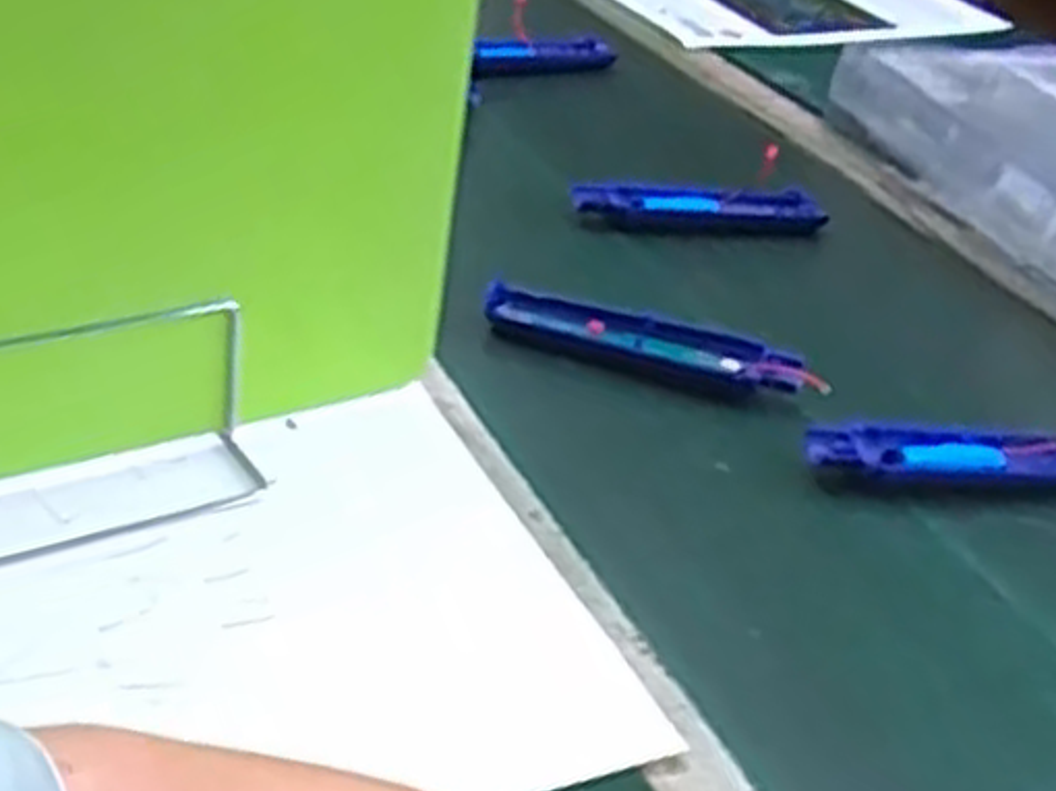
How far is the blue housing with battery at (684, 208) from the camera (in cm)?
95.4
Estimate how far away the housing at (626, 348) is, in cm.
79.1
